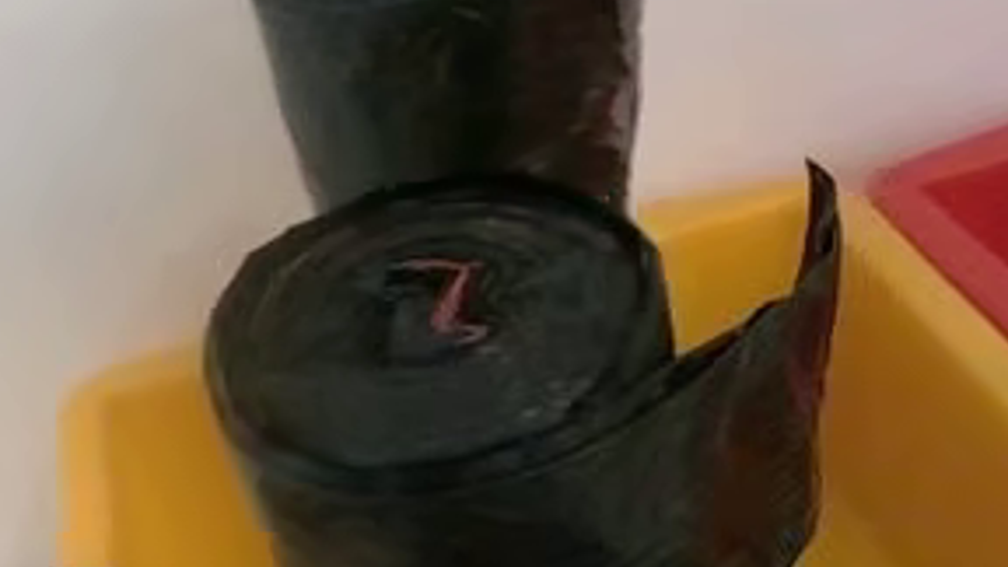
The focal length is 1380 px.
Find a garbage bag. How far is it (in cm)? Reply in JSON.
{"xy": [449, 36], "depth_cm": 19.4}
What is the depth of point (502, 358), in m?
0.130
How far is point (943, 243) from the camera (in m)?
0.289
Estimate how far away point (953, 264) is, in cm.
28.4
